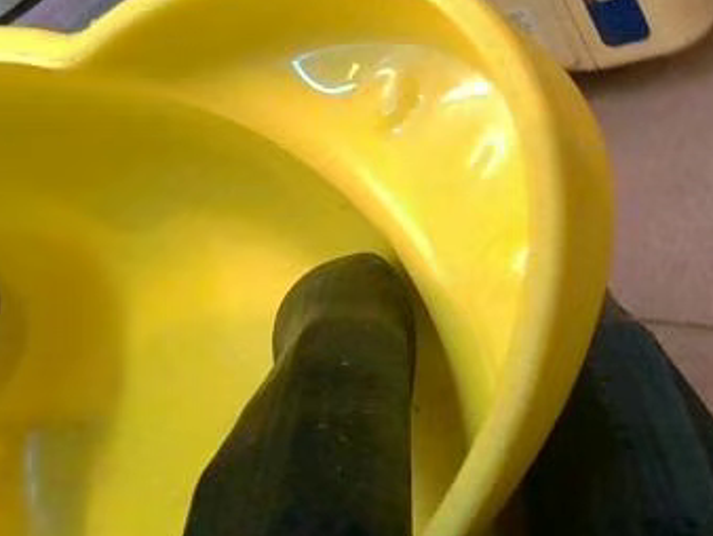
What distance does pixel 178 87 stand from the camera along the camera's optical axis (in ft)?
0.30

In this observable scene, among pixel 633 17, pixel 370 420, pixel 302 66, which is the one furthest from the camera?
pixel 633 17

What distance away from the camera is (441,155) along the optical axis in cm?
8.0

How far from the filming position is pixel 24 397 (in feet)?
0.44

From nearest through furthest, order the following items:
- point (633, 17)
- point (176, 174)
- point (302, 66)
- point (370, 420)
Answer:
point (370, 420) < point (302, 66) < point (176, 174) < point (633, 17)

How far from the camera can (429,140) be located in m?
0.08

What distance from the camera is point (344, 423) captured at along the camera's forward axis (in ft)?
0.21

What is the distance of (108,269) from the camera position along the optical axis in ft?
0.42

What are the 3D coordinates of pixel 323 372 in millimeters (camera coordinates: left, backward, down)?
(3, -71, 9)

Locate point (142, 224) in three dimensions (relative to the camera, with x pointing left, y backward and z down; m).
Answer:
(0.031, -0.121, -0.006)

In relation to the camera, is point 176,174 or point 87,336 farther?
point 87,336

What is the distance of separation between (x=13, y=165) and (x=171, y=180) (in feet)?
0.07

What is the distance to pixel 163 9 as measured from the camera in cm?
7.7

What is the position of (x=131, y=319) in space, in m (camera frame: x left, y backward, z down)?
(0.035, -0.130, 0.008)

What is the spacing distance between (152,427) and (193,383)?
10mm

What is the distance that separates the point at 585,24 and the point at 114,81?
0.25 meters

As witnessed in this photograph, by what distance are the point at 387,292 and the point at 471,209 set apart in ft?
0.05

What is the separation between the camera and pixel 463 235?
0.08 m

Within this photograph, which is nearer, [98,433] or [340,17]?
[340,17]

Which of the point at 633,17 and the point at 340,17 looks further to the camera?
the point at 633,17

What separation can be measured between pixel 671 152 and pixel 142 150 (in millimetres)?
237

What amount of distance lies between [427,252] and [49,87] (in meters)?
0.05

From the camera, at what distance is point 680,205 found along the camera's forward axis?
27.5 centimetres
